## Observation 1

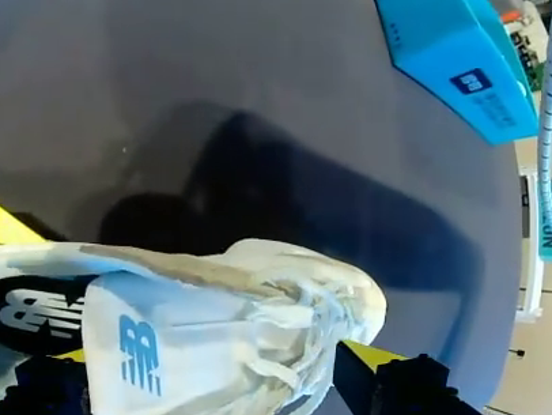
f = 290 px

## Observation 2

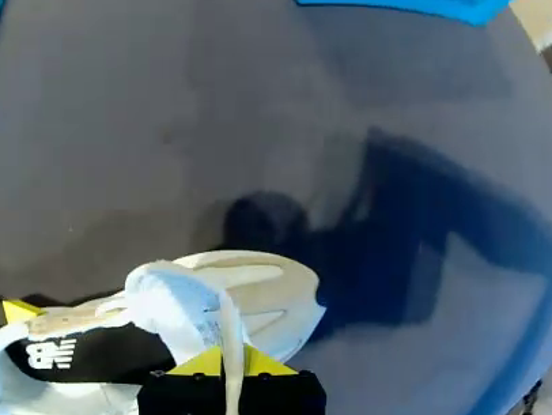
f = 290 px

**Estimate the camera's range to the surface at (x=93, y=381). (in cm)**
about 16.6 cm

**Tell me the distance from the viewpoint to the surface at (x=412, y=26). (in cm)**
about 29.5 cm

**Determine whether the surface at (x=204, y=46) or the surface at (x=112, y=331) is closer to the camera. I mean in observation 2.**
the surface at (x=112, y=331)

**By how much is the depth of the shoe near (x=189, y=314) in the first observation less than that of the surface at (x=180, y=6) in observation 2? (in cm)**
14.4 cm

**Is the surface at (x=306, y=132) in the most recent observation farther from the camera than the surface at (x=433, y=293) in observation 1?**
no

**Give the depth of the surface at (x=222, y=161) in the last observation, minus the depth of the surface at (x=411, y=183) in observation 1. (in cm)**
-6.9 cm

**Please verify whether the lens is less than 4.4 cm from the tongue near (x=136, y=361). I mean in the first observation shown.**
no

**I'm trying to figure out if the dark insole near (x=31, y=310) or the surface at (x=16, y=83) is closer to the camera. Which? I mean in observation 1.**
the dark insole near (x=31, y=310)

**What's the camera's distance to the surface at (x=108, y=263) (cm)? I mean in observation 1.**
about 8.3 cm

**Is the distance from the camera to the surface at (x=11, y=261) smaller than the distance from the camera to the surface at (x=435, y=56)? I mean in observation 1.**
yes

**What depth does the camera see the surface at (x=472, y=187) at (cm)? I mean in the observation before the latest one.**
about 40.1 cm

